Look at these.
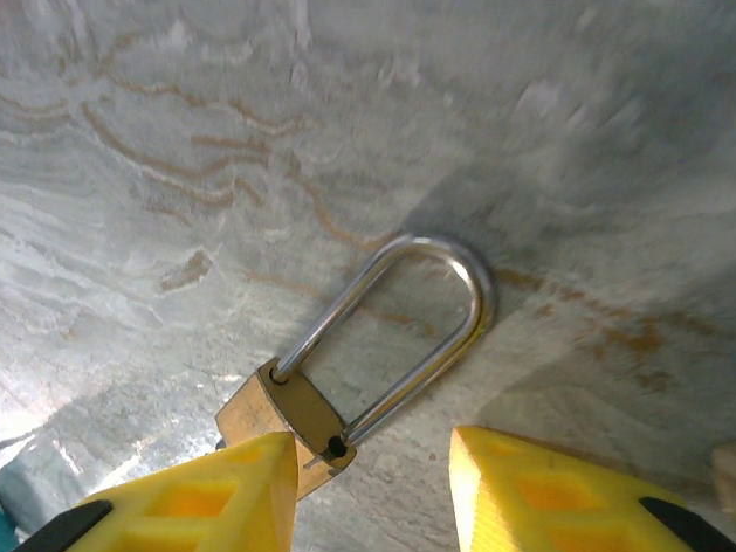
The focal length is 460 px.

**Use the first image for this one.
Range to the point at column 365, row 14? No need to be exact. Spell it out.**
Seven centimetres

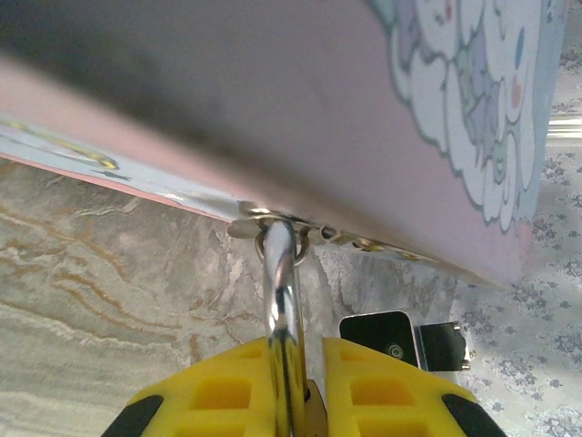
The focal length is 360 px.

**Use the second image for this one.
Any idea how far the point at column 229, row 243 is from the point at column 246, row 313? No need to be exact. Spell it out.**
Three centimetres

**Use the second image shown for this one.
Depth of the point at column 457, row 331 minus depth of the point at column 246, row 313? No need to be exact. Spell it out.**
Five centimetres

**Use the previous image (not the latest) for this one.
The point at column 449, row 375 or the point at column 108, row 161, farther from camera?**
The point at column 108, row 161

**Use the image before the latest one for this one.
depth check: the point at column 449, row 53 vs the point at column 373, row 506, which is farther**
The point at column 373, row 506

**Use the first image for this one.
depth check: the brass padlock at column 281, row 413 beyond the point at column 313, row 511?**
No

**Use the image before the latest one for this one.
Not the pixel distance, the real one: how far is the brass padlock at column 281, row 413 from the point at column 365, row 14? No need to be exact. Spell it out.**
Eight centimetres

